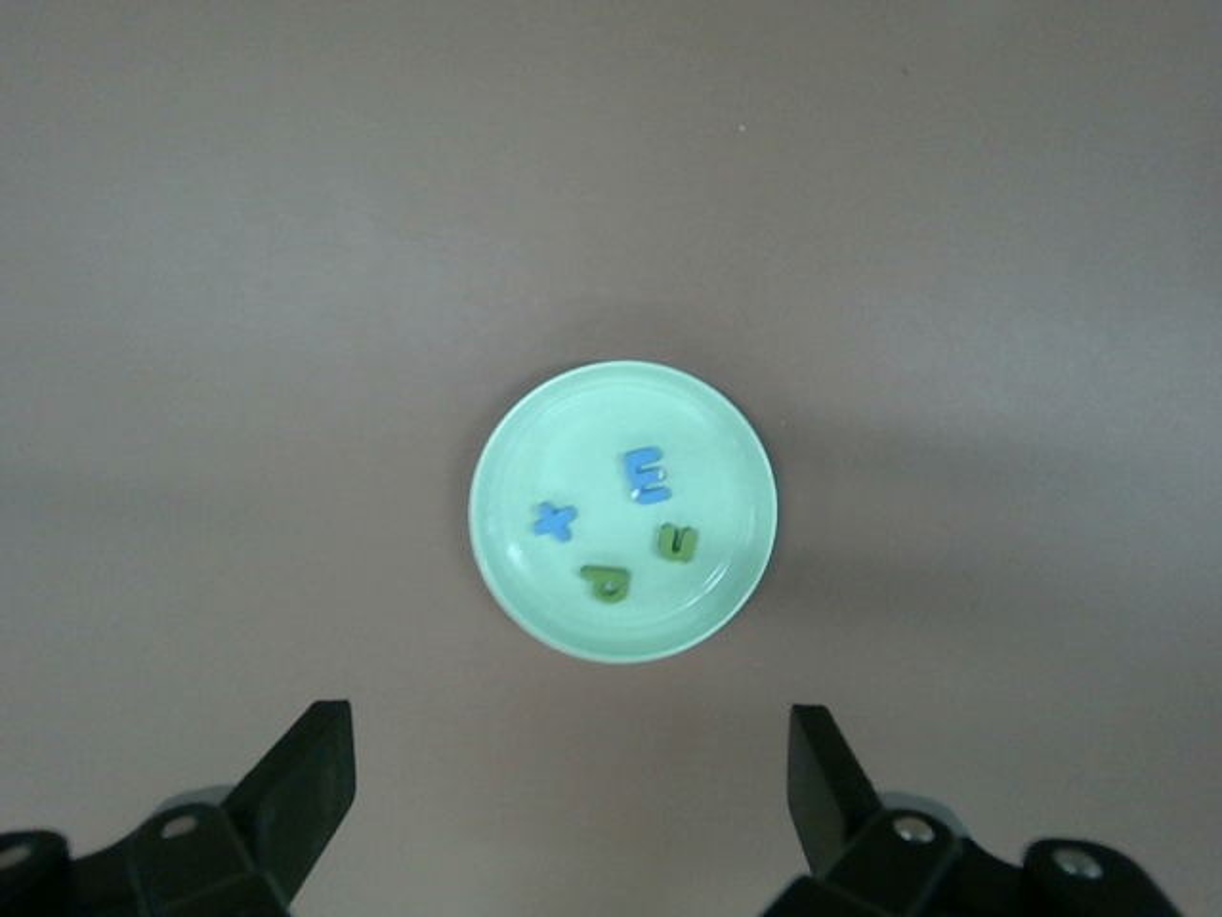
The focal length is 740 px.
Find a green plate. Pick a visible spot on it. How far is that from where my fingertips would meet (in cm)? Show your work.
Where the fingertips would meet: at (570, 746), depth ~ 16.4 cm
Green plate: at (621, 553), depth ~ 51.1 cm
Forward = object depth - fingertip depth = 51.1 - 16.4 = 34.7 cm
Right of the fingertips ~ 1.3 cm
Down from the fingertips ~ -0.3 cm
Straight-line distance = sqrt(forward**2 + right**2 + down**2) = sqrt(34.7**2 + 1.3**2 + (-0.3)**2) = 34.7 cm
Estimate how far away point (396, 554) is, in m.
0.51
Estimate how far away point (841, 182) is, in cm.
48.3
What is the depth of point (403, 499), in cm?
50.6
